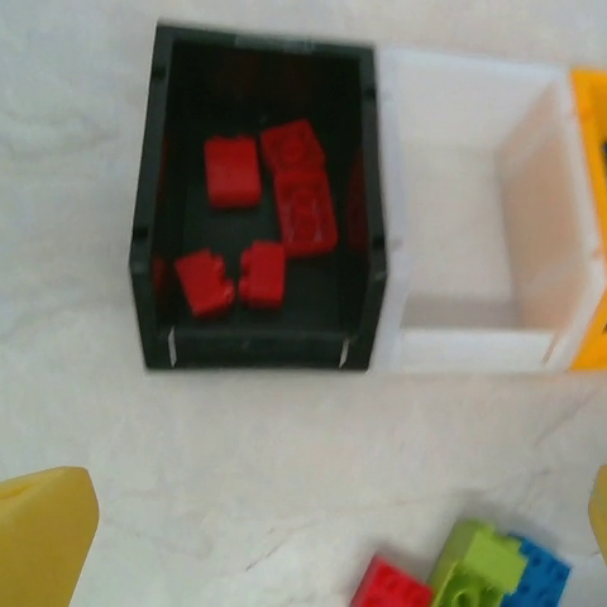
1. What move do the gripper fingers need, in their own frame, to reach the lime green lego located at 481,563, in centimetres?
right 7.4 centimetres, down 16.2 centimetres and forward 10.4 centimetres
